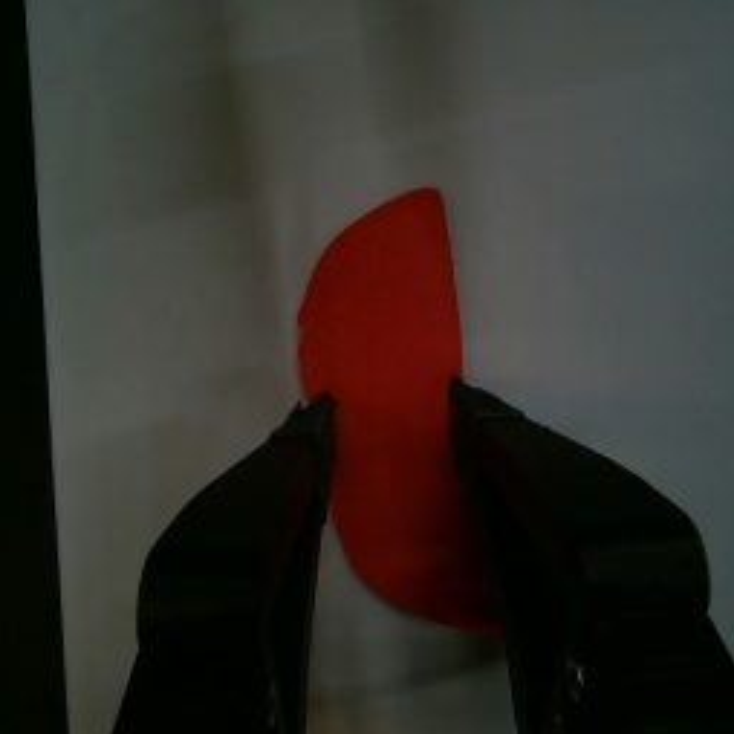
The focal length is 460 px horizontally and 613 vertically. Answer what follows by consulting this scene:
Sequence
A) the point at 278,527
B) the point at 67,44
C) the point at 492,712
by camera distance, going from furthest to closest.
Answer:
the point at 67,44, the point at 492,712, the point at 278,527

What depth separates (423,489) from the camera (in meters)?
0.14

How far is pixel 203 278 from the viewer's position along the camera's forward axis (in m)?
0.16

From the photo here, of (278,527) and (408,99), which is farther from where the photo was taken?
(408,99)

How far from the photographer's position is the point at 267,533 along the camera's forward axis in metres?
0.08

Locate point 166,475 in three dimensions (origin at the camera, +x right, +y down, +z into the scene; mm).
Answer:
(-69, 28, 155)

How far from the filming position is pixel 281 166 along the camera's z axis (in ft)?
0.55

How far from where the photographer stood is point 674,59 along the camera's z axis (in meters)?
0.17

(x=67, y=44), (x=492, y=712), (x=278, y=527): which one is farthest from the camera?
(x=67, y=44)

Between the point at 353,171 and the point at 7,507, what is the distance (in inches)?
5.92

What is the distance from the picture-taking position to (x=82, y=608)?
0.15 m

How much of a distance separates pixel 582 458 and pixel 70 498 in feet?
0.53

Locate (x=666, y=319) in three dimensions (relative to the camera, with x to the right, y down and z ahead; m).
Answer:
(0.102, -0.012, 0.153)

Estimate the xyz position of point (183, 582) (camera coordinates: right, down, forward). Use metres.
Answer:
(-0.029, 0.025, 0.071)

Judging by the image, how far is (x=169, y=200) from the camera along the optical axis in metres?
0.17

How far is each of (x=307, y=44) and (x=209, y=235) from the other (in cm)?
6.7

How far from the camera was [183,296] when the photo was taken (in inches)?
6.40

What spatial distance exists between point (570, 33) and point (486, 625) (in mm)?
161

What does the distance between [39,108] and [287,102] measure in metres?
0.10

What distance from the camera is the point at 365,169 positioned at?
16.5 centimetres

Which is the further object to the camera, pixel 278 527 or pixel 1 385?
pixel 1 385

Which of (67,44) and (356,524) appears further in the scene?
(67,44)

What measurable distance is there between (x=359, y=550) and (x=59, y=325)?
124mm
